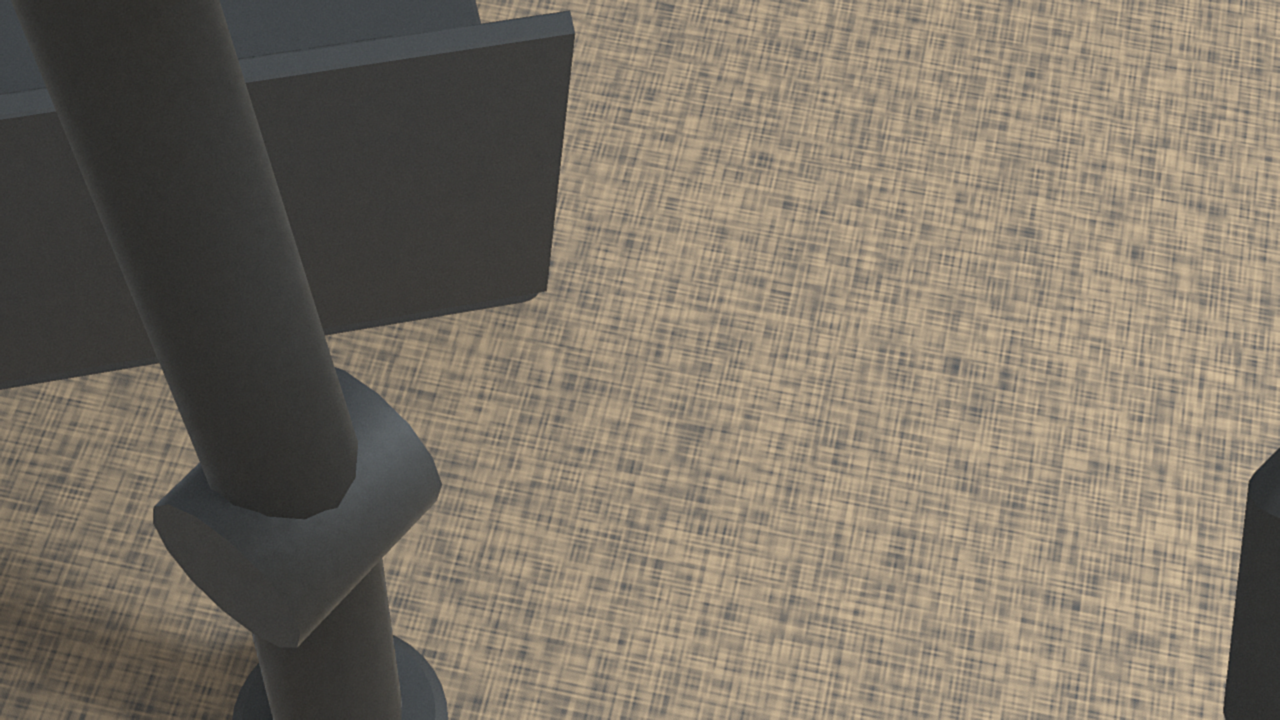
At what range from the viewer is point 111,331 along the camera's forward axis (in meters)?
0.833

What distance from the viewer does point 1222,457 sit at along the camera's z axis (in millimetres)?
863

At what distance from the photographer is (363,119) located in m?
0.716

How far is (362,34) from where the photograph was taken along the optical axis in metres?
0.950

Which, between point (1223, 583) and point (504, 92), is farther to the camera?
point (1223, 583)

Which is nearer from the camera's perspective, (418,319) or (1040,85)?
(418,319)

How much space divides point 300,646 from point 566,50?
0.197 m

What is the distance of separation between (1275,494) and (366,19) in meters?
0.685

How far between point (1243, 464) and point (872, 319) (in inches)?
5.93

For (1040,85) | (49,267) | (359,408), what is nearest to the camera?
(359,408)

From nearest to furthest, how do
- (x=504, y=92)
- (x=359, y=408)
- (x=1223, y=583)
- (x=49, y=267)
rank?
(x=359, y=408) < (x=504, y=92) < (x=49, y=267) < (x=1223, y=583)

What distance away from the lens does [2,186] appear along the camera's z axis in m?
0.707

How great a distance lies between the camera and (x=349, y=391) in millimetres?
628

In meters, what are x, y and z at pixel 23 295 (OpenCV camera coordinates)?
(-0.212, -0.022, 0.787)

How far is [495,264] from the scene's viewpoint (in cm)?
85.0

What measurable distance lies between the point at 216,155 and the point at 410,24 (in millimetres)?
456

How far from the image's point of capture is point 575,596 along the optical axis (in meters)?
0.823

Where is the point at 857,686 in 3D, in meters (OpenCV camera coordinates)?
(0.077, 0.115, 0.807)

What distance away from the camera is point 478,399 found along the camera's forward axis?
2.847 feet

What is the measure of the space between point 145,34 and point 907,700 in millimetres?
427

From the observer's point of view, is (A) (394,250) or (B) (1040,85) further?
(B) (1040,85)

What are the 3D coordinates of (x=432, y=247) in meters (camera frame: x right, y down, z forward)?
(-0.075, -0.040, 0.822)

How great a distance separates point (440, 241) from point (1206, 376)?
11.86 inches
